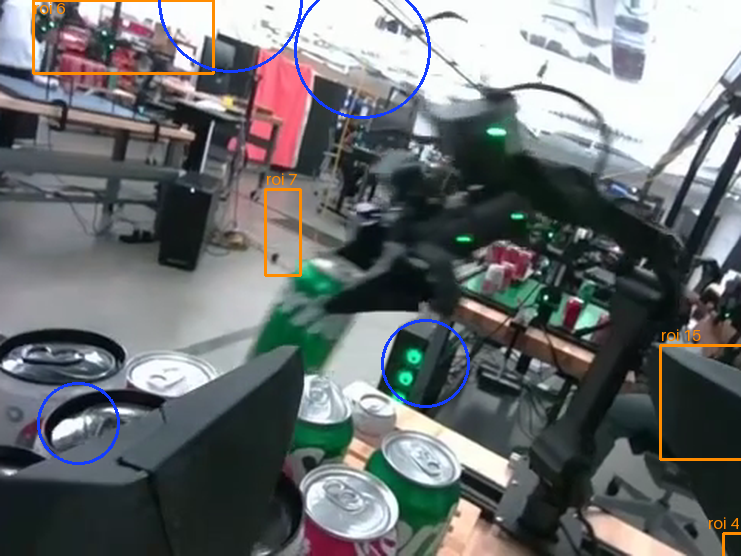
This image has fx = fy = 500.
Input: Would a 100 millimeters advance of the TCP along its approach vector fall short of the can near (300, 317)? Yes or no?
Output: yes
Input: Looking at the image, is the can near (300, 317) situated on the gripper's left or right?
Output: left
